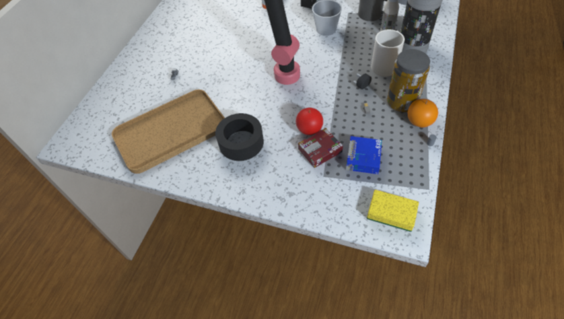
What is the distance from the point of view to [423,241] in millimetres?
848

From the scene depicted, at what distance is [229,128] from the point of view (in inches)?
40.34

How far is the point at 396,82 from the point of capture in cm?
98.9

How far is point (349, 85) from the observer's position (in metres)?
1.124

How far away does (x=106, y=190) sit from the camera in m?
1.352

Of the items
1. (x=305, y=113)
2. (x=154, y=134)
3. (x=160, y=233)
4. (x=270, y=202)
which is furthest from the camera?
(x=160, y=233)

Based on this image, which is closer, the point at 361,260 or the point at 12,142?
the point at 12,142

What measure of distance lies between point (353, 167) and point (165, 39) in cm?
76.0

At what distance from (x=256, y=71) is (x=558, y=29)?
1.989 metres

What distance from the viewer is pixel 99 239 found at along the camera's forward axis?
5.455ft

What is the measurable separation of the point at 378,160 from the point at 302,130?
0.199m

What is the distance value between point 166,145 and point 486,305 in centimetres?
122.7

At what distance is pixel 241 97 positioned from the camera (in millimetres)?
1122

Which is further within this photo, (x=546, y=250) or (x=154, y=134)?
(x=546, y=250)

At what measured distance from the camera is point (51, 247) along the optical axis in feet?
5.428

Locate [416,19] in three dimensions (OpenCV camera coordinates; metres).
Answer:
(0.359, -0.375, 1.075)

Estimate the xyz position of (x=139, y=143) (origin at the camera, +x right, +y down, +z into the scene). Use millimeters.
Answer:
(-370, -43, 1044)
